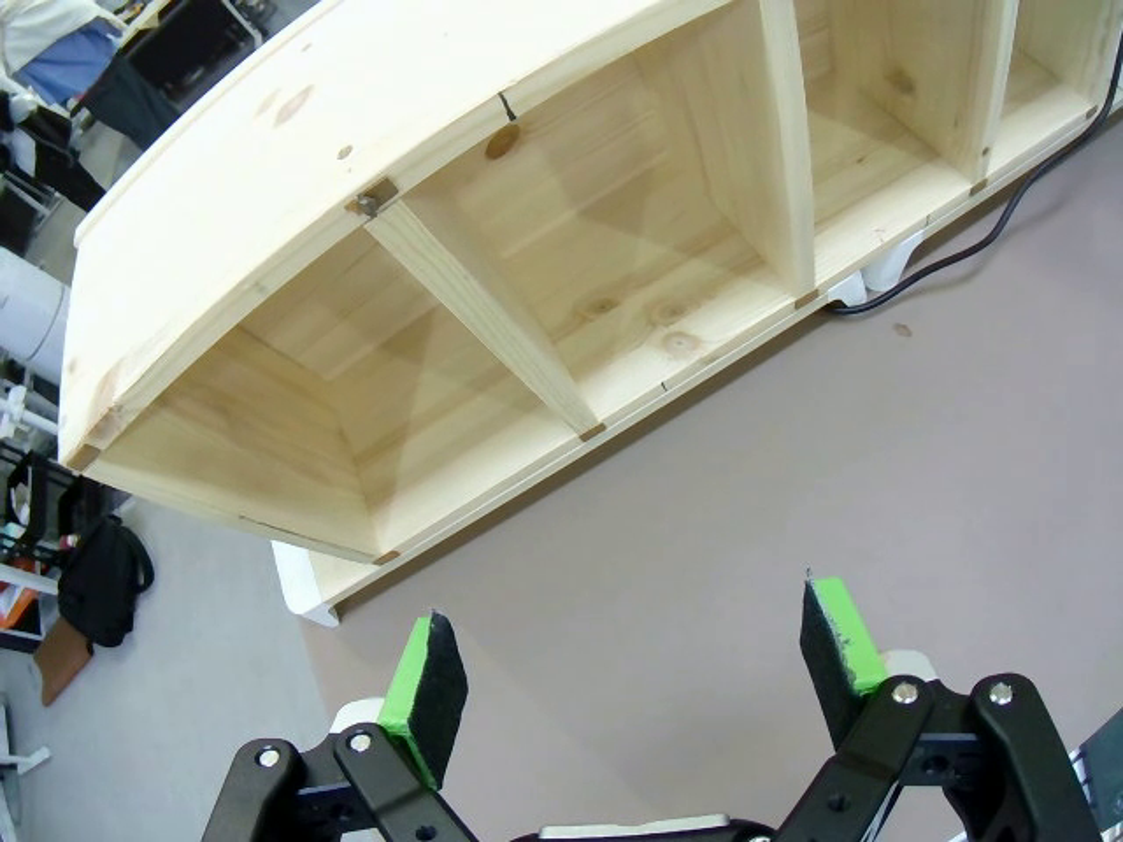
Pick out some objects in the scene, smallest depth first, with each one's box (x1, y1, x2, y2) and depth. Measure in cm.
wooden shelf: [60, 0, 1123, 602], 26.1 cm
white bucket: [0, 247, 68, 384], 131.9 cm
black backpack: [58, 516, 154, 647], 189.4 cm
brown cardboard piece: [33, 617, 93, 707], 207.9 cm

